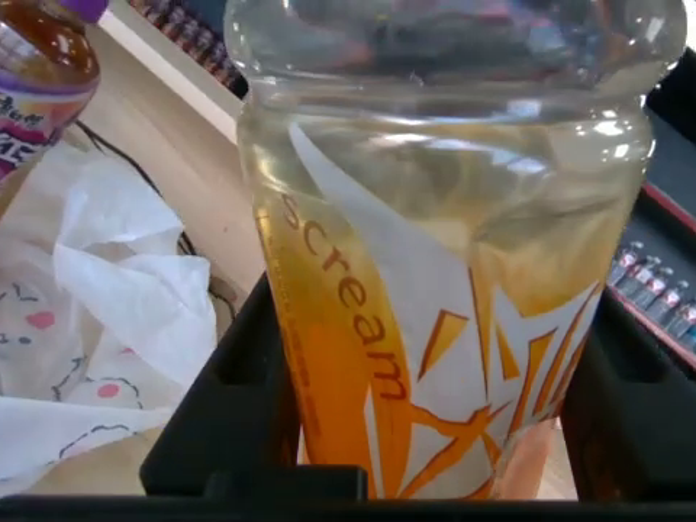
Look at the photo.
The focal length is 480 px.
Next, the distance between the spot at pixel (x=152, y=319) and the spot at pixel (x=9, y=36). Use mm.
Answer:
around 172 mm
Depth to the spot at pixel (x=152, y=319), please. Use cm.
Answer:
around 31.6 cm
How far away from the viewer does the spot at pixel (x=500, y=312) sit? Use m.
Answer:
around 0.066 m
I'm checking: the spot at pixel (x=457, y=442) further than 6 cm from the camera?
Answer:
yes
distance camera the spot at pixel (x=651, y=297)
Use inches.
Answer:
around 66.8 in
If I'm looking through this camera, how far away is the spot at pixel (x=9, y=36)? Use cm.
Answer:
around 26.4 cm
